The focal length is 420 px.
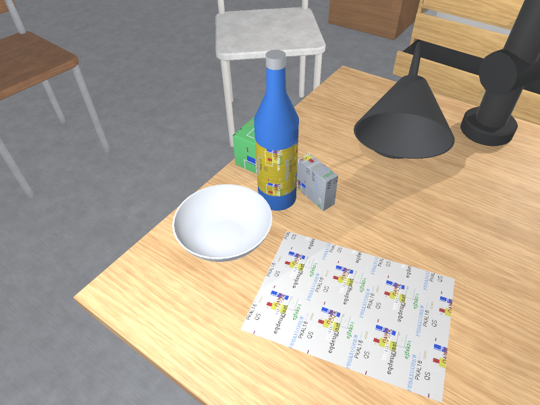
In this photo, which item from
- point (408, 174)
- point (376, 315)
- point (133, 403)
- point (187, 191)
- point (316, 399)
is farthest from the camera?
point (187, 191)

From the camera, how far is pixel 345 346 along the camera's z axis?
617 mm

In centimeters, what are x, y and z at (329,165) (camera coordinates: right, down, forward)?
(12.9, -7.9, 89.8)

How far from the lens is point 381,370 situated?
0.591 meters

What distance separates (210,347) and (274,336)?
0.097 meters

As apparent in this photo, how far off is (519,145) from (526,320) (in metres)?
0.455

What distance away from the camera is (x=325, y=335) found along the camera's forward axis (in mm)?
630

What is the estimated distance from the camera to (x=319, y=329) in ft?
2.091

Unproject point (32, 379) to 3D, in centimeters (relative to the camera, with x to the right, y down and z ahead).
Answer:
(-69.6, 51.8, 122.0)

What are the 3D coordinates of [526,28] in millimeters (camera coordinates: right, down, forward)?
(473, -322, 769)

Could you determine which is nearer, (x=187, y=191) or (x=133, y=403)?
(x=133, y=403)

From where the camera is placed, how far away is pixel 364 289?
683 millimetres

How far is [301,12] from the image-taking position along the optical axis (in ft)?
6.166

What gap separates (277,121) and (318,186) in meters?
0.169

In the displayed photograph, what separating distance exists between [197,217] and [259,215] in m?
0.117

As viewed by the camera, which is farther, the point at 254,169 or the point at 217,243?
the point at 254,169

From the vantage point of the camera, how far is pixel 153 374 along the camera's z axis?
1224mm

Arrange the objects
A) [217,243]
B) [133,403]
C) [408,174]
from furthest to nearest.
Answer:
[133,403]
[408,174]
[217,243]

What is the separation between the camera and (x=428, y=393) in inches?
22.40

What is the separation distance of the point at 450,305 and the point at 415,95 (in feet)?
1.103

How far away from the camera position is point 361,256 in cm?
72.9

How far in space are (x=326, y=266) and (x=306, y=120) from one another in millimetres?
431

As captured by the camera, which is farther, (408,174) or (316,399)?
(408,174)
